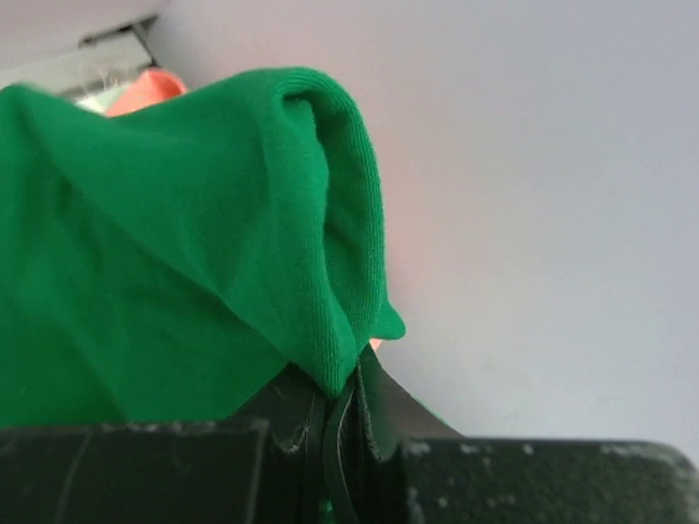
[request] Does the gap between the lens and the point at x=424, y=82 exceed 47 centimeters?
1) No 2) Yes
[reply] 1
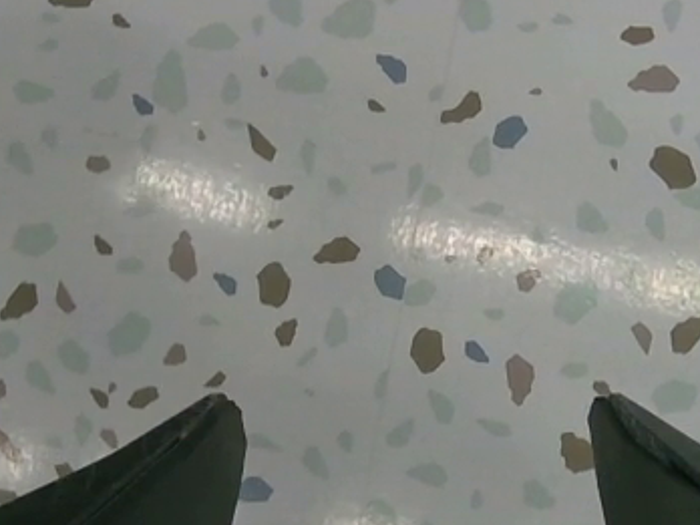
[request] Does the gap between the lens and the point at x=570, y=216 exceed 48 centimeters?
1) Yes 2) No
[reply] 2
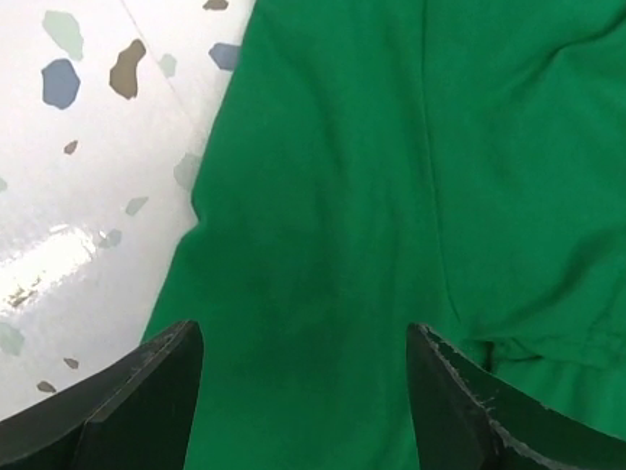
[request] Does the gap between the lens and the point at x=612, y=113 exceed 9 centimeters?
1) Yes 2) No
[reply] 1
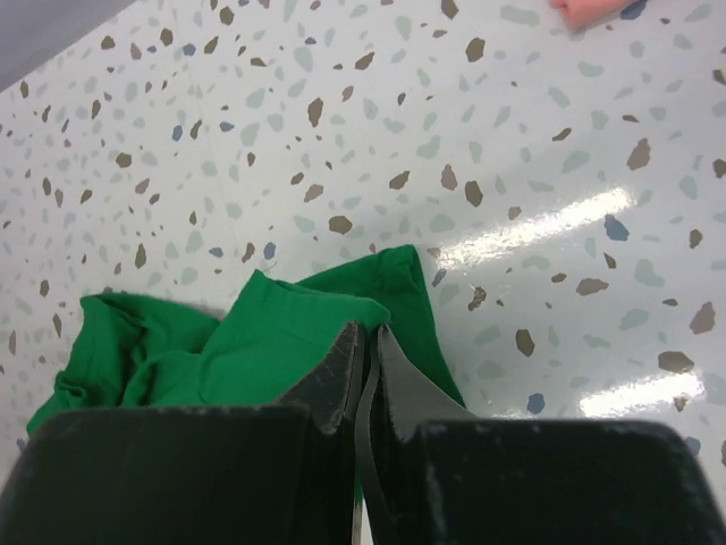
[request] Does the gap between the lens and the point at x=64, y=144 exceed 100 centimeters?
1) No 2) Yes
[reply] 1
